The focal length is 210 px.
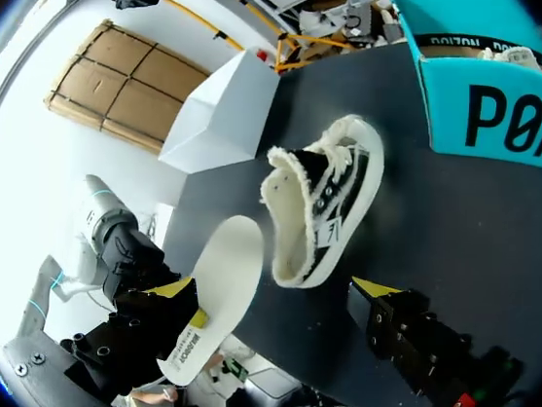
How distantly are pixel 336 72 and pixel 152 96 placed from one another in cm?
133.9

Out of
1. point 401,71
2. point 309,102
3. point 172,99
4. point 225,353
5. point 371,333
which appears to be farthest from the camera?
point 172,99

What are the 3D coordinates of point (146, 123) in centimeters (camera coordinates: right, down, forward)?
(-86.0, -56.1, 115.7)

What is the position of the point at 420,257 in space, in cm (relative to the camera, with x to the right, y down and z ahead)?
(17.9, 6.3, 19.2)

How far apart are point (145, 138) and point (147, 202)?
0.463m

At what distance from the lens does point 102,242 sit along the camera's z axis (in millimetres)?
227

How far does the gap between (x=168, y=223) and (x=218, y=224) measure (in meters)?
0.800

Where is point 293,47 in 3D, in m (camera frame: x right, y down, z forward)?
(0.232, -1.684, 1.738)

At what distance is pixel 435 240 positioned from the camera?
18.5cm

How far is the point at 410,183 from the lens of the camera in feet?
0.748

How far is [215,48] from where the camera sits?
1.450 meters

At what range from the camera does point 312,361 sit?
0.752ft

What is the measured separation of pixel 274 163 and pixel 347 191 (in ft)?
0.304

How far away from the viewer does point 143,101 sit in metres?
1.115

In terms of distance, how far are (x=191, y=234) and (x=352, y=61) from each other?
2.073 ft

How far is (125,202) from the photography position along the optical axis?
47.44 inches

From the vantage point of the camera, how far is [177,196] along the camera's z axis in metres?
1.493

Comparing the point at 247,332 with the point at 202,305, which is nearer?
the point at 202,305

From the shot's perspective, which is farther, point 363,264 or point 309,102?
point 309,102

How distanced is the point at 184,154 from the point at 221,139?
0.627ft

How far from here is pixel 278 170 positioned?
0.849ft

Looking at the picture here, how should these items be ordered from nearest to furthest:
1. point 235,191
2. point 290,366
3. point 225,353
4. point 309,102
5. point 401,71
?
point 290,366
point 401,71
point 309,102
point 235,191
point 225,353

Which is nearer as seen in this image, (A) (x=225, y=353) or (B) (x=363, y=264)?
(B) (x=363, y=264)
